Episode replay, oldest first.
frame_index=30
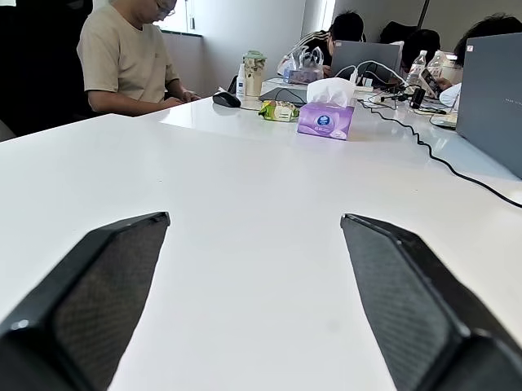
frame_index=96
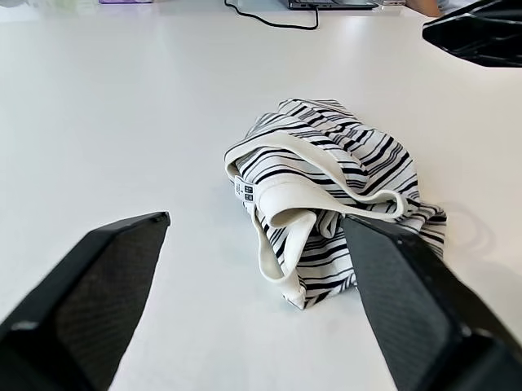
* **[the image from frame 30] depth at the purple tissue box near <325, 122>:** 22 inches
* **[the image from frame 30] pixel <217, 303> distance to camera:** 8 inches
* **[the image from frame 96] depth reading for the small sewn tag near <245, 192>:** 7 inches
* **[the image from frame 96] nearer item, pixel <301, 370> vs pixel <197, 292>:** pixel <301, 370>
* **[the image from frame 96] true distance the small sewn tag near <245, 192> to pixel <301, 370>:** 5 inches
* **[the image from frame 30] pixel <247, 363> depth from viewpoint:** 6 inches
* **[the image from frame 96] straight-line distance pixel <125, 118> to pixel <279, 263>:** 10 inches
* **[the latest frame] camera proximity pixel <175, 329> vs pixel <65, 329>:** pixel <65, 329>
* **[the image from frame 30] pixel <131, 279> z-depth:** 3 inches
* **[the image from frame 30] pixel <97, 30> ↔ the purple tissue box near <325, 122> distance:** 36 inches
